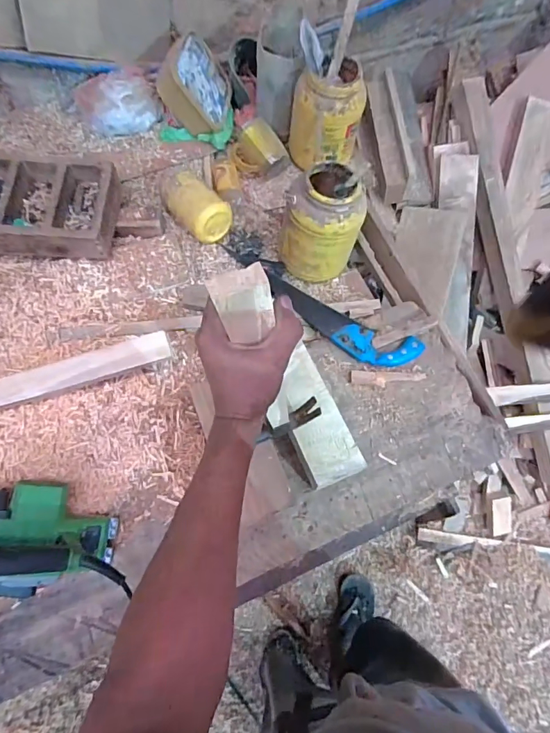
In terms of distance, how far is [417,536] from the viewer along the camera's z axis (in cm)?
137.4

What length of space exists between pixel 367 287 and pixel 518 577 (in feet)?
3.542

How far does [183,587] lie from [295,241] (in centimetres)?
67.1

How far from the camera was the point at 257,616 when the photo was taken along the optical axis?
1309 mm

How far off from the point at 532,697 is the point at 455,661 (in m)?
0.232

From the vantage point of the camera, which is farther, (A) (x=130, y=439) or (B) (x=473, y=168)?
(B) (x=473, y=168)

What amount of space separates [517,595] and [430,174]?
51.78 inches

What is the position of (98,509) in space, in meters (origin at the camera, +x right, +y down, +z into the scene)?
(-0.292, 0.238, 0.700)

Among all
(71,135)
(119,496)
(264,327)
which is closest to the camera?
(264,327)

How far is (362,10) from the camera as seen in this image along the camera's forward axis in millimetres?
1129

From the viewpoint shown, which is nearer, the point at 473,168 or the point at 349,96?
the point at 349,96

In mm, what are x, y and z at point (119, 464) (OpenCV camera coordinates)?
(-269, 170, 731)

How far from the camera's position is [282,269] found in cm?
92.5

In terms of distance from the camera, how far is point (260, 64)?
927 mm

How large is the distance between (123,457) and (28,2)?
0.919 m

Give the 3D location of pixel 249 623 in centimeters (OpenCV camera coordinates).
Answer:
(-7.9, 80.1, 131.4)

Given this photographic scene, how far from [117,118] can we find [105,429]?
70.3cm

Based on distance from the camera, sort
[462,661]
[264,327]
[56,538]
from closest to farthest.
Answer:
[264,327] → [56,538] → [462,661]

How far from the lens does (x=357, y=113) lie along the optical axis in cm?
93.0

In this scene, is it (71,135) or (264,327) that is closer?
(264,327)

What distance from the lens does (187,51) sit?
0.908 meters

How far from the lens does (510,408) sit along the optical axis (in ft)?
4.258

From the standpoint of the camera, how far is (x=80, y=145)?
3.209 ft
